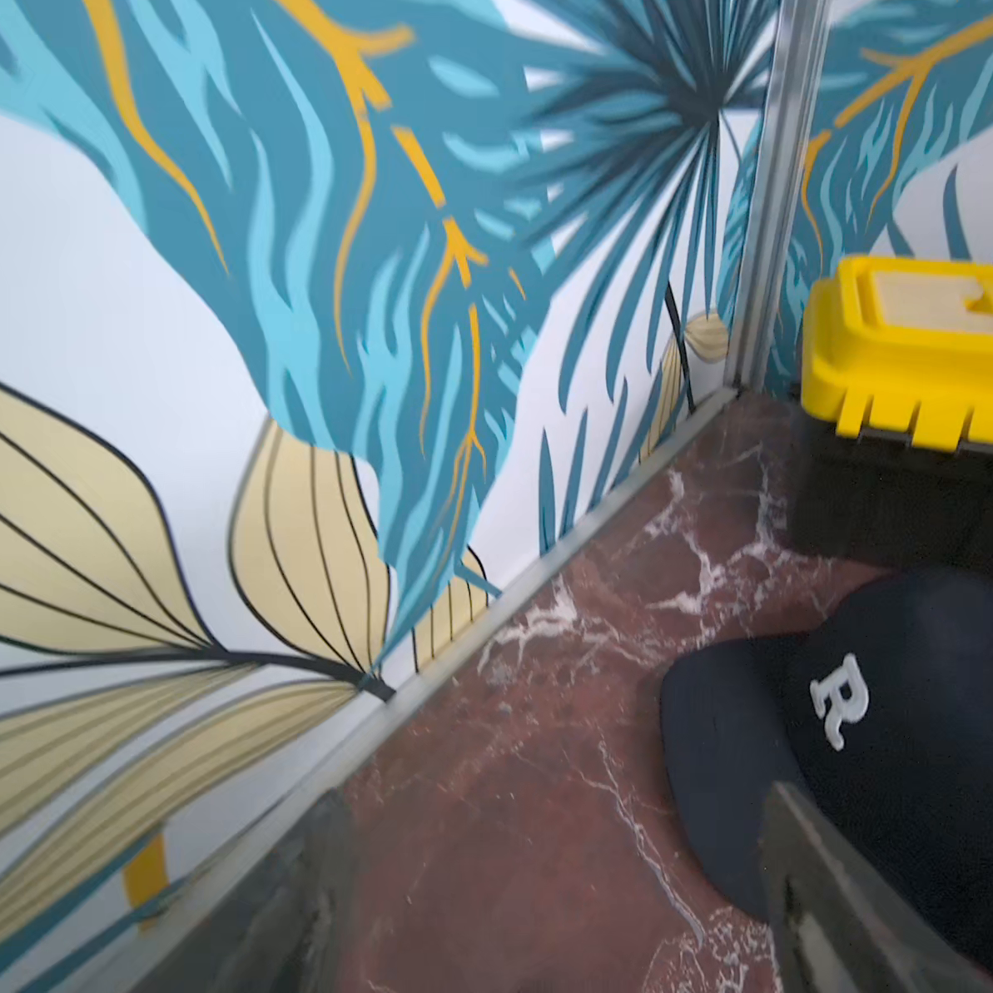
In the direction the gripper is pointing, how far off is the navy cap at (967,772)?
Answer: Something like 10.3 centimeters.
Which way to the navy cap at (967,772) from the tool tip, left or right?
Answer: I'm going with right.
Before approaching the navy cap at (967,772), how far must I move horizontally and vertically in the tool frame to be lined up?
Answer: Shift 17.9 centimeters to the right and 12.4 centimeters down.
